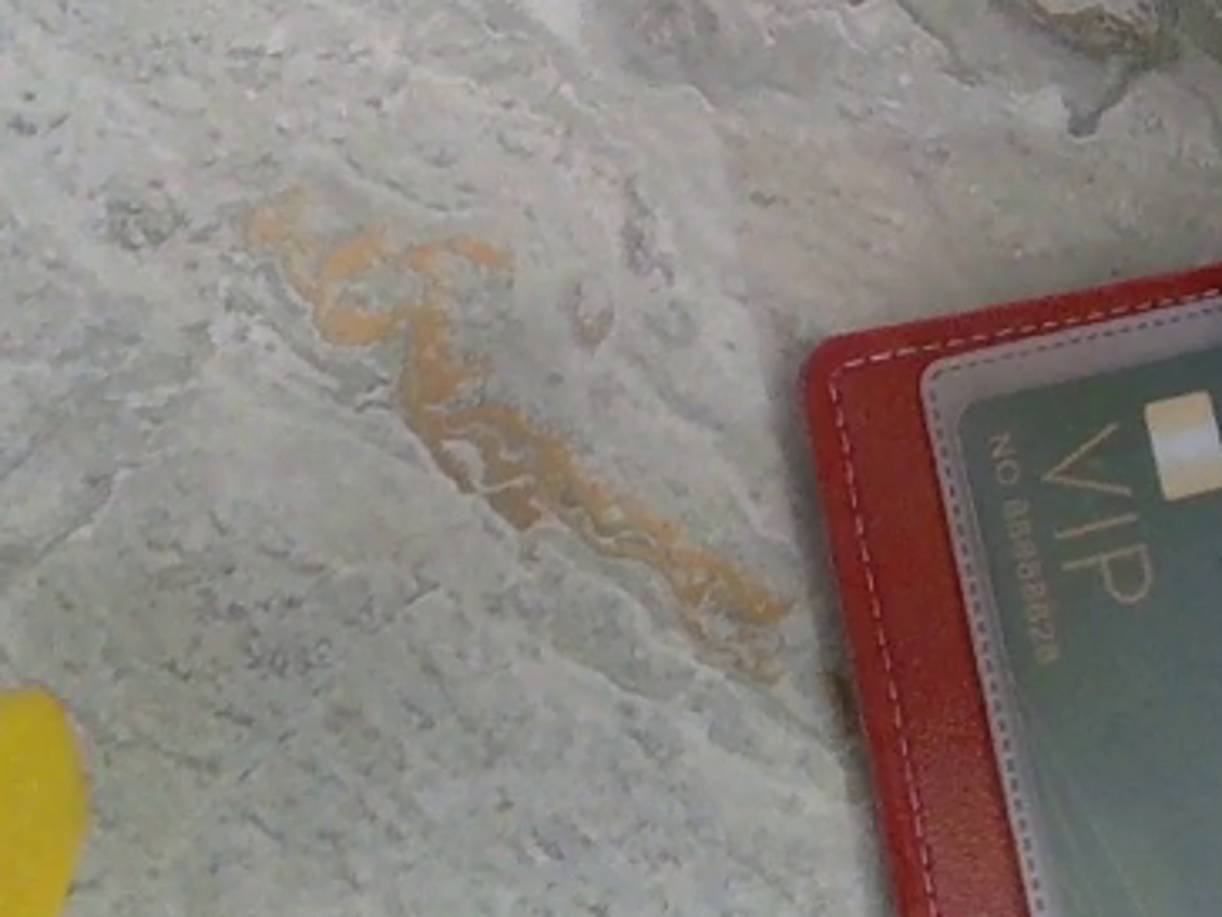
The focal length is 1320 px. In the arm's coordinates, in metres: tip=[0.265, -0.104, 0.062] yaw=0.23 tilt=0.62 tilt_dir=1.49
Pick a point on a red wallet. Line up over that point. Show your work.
Red wallet: at (918, 673)
Where the gripper would land: (616, 663)
Offset right in the image ≈ 0.033 m
Offset up in the image ≈ -0.001 m
Image right, in the arm's axes = (cos(yaw), sin(yaw)) = (cos(0.23), sin(0.23)) = (0.974, 0.228)
Image up, in the arm's axes = (-sin(yaw), cos(yaw)) = (-0.228, 0.974)
Move = offset right * image right + offset up * image up = 0.033 * (0.974, 0.228) + (-0.001) * (-0.228, 0.974) = (0.032, 0.007) m
New position = tip + move = (0.265, -0.104) + (0.032, 0.007) = (0.297, -0.097) m
Length of the move = sqrt(0.032^2 + 0.007^2) = 0.033 m
Lined up to begin with (within 0.02 m)? 0.033 >= 0.02, so no
